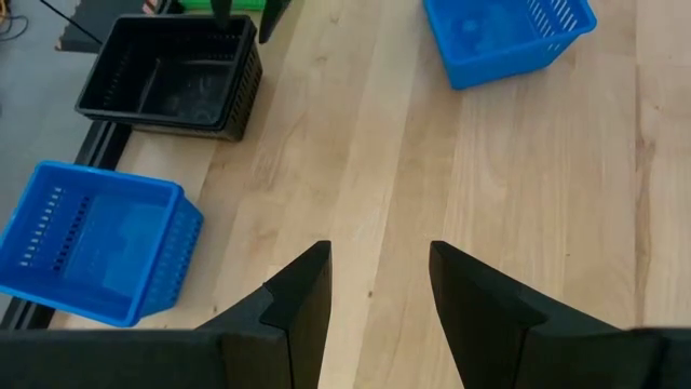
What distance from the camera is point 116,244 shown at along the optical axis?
0.339m

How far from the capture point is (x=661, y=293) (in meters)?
0.246

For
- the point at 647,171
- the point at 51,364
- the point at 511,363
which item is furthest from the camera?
the point at 647,171

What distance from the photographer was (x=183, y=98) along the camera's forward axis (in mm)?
378

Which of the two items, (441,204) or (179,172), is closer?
(441,204)

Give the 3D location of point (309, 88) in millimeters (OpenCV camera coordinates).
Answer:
(-40, -113, 359)

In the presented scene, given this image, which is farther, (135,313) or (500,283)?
(135,313)

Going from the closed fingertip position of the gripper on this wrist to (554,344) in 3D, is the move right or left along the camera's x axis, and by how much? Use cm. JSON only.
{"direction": "right", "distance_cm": 1.9}

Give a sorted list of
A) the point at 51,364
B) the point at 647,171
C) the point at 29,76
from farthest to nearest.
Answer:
the point at 29,76, the point at 647,171, the point at 51,364

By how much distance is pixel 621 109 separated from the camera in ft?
0.956

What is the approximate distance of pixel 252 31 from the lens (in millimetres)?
324

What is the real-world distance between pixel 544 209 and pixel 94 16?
7.157 ft

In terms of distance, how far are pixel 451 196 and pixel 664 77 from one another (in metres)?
0.206

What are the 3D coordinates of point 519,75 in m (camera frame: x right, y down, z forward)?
(0.157, -0.113, 0.318)

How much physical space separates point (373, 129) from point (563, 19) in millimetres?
181

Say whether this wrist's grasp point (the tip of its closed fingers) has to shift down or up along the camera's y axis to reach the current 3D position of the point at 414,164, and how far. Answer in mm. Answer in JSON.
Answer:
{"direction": "up", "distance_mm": 49}

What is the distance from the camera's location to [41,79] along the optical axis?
1.677 m

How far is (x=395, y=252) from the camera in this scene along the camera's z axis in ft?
0.956

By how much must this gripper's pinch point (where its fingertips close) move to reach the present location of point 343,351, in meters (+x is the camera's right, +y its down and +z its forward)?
(-0.014, 0.102, 0.166)

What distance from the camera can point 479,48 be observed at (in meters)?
0.334

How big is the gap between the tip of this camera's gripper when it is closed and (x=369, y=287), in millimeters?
185

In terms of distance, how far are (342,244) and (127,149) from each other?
0.873ft

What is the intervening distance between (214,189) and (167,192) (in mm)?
57

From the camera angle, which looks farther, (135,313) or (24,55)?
(24,55)

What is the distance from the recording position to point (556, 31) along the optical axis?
29.6 cm

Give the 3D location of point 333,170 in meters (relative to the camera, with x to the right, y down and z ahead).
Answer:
(-0.014, -0.026, 0.326)

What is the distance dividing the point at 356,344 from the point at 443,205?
13.3cm
